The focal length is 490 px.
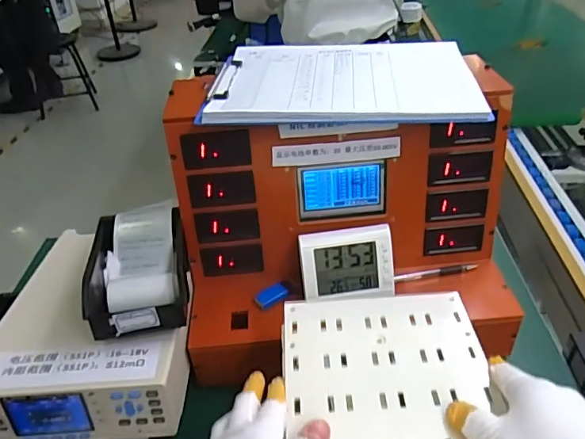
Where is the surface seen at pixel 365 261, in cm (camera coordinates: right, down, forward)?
(8.9, 5.1, 59.8)

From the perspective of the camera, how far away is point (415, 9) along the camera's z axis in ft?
5.709

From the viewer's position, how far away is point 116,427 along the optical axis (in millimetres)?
512

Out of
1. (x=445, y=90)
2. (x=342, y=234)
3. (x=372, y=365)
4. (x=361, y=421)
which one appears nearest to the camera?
(x=361, y=421)

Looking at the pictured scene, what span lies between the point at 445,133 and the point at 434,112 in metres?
0.071

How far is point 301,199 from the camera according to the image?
0.610 metres

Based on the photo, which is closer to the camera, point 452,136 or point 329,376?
point 329,376

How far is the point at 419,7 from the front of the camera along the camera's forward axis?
1741mm

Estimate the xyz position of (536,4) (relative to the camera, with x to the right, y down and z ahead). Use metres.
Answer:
(1.056, -0.932, 2.132)

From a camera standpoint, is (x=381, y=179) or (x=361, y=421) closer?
(x=361, y=421)

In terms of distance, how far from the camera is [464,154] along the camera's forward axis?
59.5cm

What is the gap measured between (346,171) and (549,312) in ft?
1.455

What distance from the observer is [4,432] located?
502 mm

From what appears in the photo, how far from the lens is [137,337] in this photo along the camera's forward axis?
54.3cm

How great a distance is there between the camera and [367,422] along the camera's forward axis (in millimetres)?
386

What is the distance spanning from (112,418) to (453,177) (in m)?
0.473

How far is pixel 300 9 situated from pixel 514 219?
2.595 feet

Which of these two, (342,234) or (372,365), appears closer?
(372,365)

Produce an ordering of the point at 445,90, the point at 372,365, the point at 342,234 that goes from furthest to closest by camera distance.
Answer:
the point at 342,234 → the point at 445,90 → the point at 372,365

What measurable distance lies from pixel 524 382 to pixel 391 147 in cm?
30.6

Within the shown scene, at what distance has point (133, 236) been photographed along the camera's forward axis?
61.7cm

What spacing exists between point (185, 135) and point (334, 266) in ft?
0.766

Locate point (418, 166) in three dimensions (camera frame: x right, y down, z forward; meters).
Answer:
(0.153, -0.065, 0.595)
